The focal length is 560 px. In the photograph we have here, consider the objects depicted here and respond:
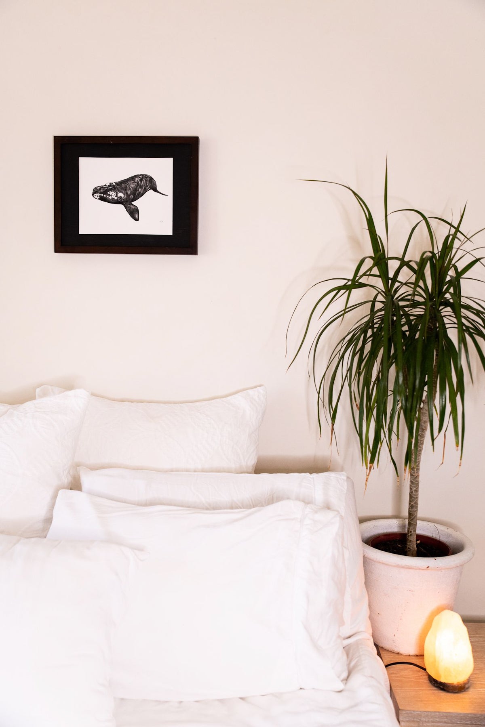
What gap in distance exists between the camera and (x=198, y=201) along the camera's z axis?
1.65m

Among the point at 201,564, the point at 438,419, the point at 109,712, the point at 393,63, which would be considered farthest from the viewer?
the point at 393,63

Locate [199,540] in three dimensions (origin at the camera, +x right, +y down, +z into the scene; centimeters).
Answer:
(-9, 37, 118)

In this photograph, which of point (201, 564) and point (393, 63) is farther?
point (393, 63)

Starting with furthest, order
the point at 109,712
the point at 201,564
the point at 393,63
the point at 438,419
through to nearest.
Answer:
the point at 393,63, the point at 438,419, the point at 201,564, the point at 109,712

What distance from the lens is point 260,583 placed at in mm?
1142

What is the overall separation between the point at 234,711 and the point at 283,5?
70.4 inches

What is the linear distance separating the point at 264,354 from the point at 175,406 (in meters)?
0.31

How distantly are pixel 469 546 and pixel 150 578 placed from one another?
0.86 metres

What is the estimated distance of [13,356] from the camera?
5.68 ft

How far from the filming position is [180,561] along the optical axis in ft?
3.80

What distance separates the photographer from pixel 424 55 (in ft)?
5.24

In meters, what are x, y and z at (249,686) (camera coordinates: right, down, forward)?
(0.01, 0.64, 1.10)

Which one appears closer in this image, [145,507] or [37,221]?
[145,507]

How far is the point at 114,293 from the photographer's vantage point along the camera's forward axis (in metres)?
1.70

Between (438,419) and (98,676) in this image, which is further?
(438,419)

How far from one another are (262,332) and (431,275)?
0.50 meters

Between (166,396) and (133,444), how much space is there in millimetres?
266

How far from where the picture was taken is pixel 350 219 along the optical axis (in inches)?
64.7

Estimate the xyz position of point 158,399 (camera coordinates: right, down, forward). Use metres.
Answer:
(-0.26, 0.11, 1.71)

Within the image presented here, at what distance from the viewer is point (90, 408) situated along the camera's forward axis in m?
1.57

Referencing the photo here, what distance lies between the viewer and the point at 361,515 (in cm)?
171

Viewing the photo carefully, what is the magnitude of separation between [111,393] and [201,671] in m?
0.87
